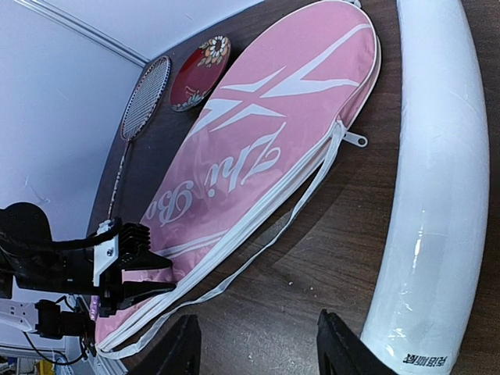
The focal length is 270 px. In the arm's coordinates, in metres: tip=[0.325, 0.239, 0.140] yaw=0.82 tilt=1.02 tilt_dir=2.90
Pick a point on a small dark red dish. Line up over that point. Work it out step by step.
Small dark red dish: at (201, 70)
Spot straight below the gripper: (359, 306)
Offset right in the image: about -0.198 m
Offset up in the image: about 0.378 m
Image right, in the arm's axes = (cos(yaw), sin(yaw)) = (cos(0.82), sin(0.82)) = (0.682, 0.731)
Image up, in the arm's axes = (-sin(yaw), cos(yaw)) = (-0.731, 0.682)
Move = offset right * image right + offset up * image up = -0.198 * (0.682, 0.731) + 0.378 * (-0.731, 0.682) = (-0.411, 0.113) m
Target = tip + move = (0.325, 0.239) + (-0.411, 0.113) = (-0.086, 0.352) m
Distance to move = sqrt((-0.411)^2 + 0.113^2) = 0.426 m
Lined up already (within 0.02 m)? 0.426 >= 0.02, so no
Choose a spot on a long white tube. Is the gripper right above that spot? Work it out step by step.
Long white tube: at (417, 319)
Spot straight below the gripper: (359, 306)
Offset right in the image: about 0.052 m
Offset up in the image: about -0.007 m
Image right, in the arm's axes = (cos(yaw), sin(yaw)) = (cos(0.82), sin(0.82)) = (0.682, 0.731)
Image up, in the arm's axes = (-sin(yaw), cos(yaw)) = (-0.731, 0.682)
Move = offset right * image right + offset up * image up = 0.052 * (0.682, 0.731) + (-0.007) * (-0.731, 0.682) = (0.041, 0.033) m
Target = tip + move = (0.325, 0.239) + (0.041, 0.033) = (0.366, 0.272) m
Distance to move = sqrt(0.041^2 + 0.033^2) = 0.053 m
Lined up (within 0.02 m)? 0.053 >= 0.02, so no
